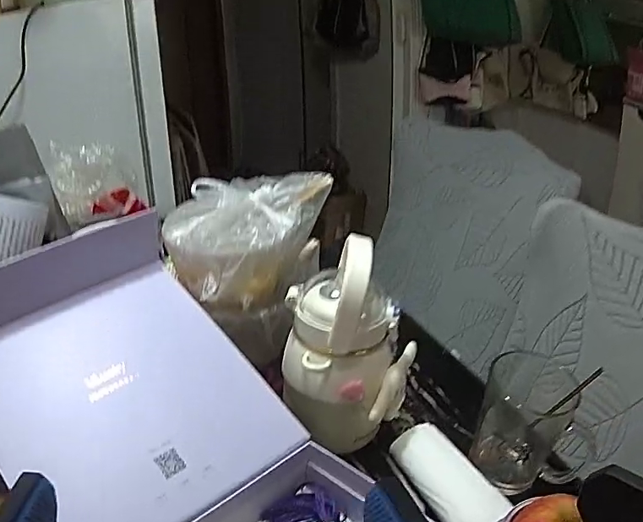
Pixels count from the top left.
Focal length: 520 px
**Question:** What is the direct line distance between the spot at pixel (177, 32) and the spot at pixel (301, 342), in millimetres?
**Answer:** 3704 millimetres.

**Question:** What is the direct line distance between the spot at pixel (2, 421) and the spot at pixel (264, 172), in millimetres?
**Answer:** 3571 millimetres.

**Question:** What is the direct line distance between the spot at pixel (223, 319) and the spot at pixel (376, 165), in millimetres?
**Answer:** 1955 millimetres.

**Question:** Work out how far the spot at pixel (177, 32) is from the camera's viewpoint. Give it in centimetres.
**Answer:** 351.6 centimetres.

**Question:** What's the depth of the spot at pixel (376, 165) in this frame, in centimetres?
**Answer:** 236.3 centimetres.

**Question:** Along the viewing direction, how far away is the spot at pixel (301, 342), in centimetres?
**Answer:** 43.2 centimetres.

